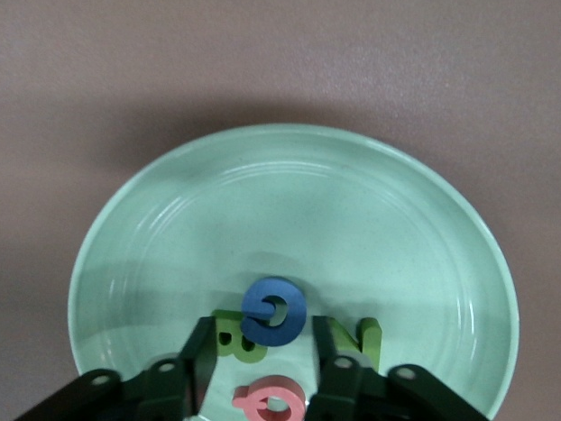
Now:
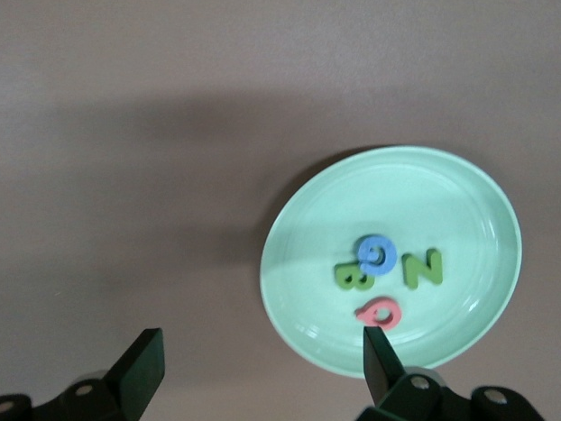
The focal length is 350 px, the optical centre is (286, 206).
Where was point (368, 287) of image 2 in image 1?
[257, 357]
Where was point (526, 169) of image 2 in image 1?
[548, 223]
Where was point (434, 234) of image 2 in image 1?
[377, 297]
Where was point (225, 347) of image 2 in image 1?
[33, 397]
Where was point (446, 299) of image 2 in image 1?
hidden
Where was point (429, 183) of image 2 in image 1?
[382, 210]
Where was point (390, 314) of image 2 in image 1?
[289, 407]
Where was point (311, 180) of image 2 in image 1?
[167, 156]
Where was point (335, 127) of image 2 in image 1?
[241, 84]
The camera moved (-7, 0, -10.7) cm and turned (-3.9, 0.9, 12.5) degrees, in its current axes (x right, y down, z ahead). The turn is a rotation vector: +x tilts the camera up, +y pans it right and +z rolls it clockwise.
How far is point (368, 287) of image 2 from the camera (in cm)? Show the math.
In image 1: (257, 357)
Lens distortion: small
Corrected for the turn = (257, 357) rotated by (3.9, -0.9, -12.5) degrees = (282, 333)
Parallax in x = 282 - 368 = -86 px
Pixels from centre = 282 - 286 = -4 px
Depth = (focal length × move right - pixels from centre × move ahead) / parallax = (350 × (-7) - (-4) × (-10.7)) / (-86) = (-2450 - 42.8) / (-86) = -2492.8 / (-86) = 29.0 cm
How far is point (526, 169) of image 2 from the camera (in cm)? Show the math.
In image 1: (548, 223)
Lens distortion: small
Corrected for the turn = (548, 223) rotated by (3.9, -0.9, -12.5) degrees = (536, 143)
Parallax in y = 143 - 169 = -26 px
Pixels from centre = 143 - 206 = -63 px
Depth = (focal length × move down - pixels from centre × move ahead) / parallax = (350 × 0 - (-63) × (-10.7)) / (-26) = (0 - 674.1) / (-26) = -674.1 / (-26) = 25.9 cm
